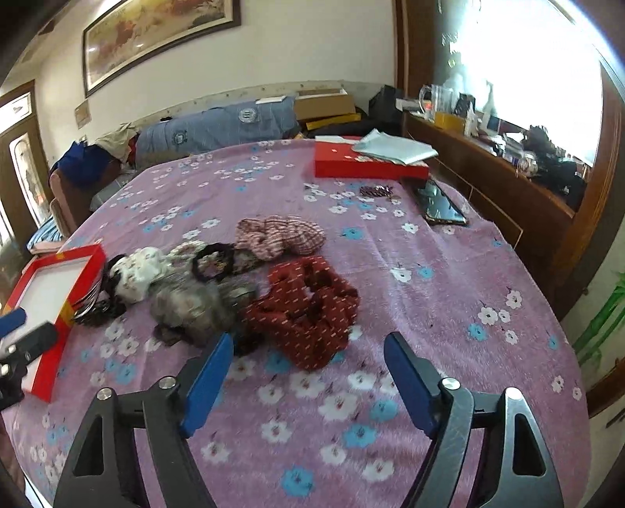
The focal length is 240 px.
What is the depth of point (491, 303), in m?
0.206
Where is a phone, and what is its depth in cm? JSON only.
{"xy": [437, 207], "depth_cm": 34.3}
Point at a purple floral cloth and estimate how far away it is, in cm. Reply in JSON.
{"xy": [331, 436], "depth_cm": 13.6}
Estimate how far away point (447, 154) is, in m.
0.591
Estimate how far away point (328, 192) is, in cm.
39.4
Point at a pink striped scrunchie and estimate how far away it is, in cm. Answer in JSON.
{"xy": [274, 235], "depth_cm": 24.5}
